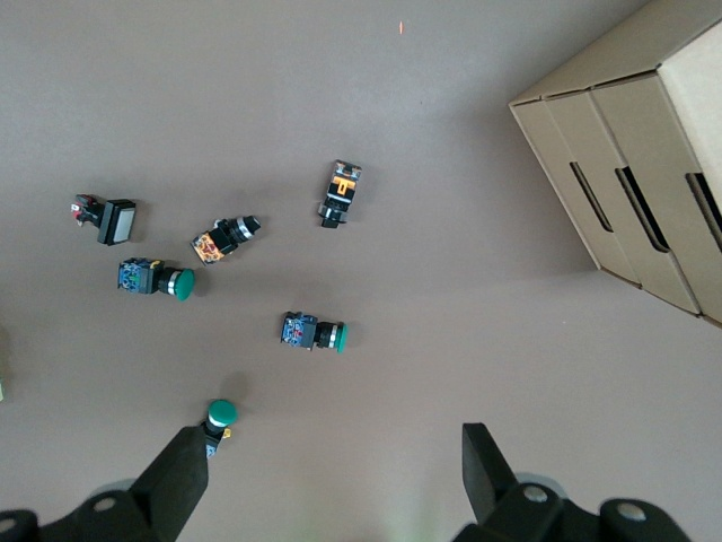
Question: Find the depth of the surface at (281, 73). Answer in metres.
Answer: 0.477

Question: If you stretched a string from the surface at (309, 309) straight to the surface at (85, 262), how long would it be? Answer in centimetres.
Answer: 27.8

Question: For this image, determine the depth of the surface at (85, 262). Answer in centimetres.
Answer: 52.5

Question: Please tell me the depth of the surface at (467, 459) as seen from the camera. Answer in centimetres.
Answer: 13.9

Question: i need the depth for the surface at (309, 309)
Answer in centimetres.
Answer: 55.6

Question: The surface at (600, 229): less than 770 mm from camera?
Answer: Yes

